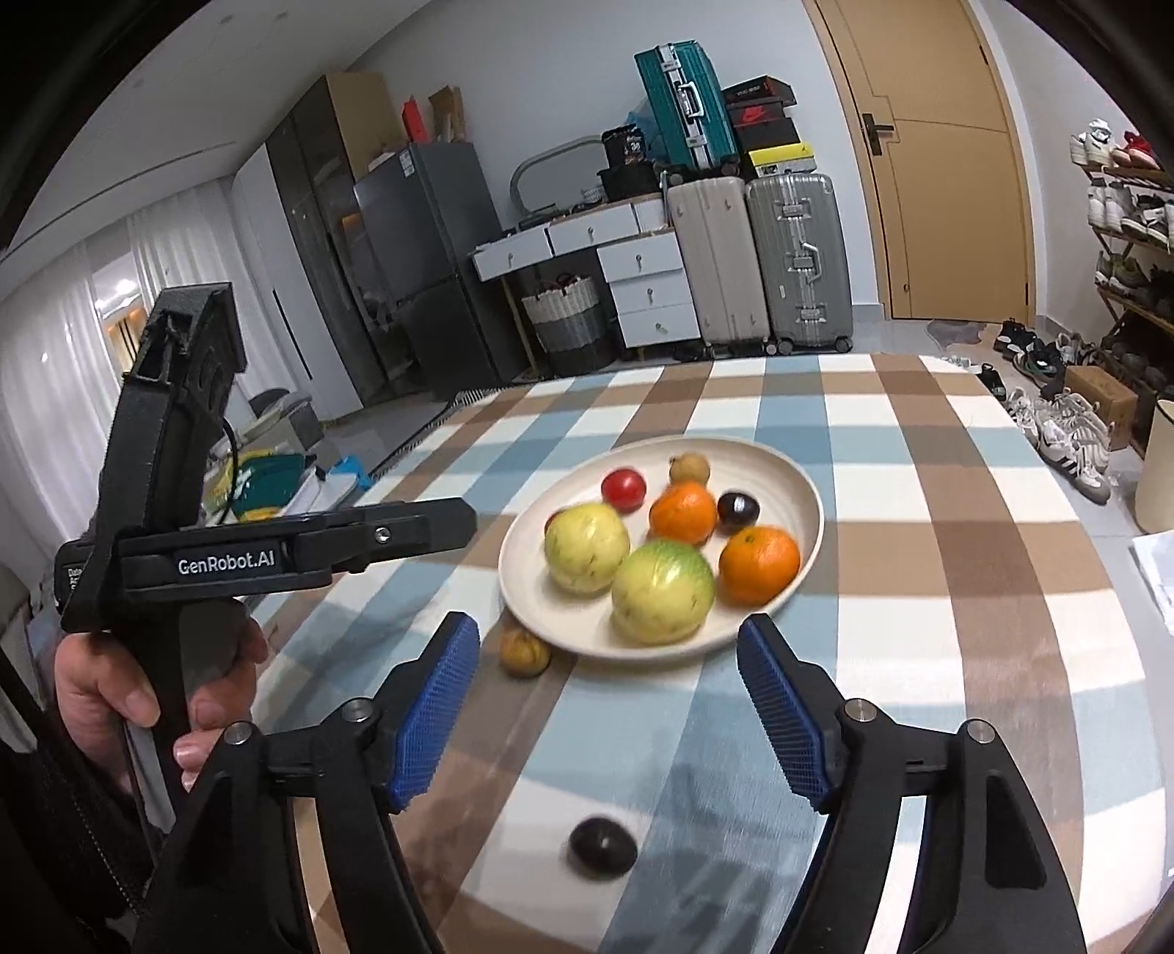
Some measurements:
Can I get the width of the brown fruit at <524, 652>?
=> 1.2 inches
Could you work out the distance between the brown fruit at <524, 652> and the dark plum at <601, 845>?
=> 4.7 inches
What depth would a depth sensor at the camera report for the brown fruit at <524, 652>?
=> 9.3 inches
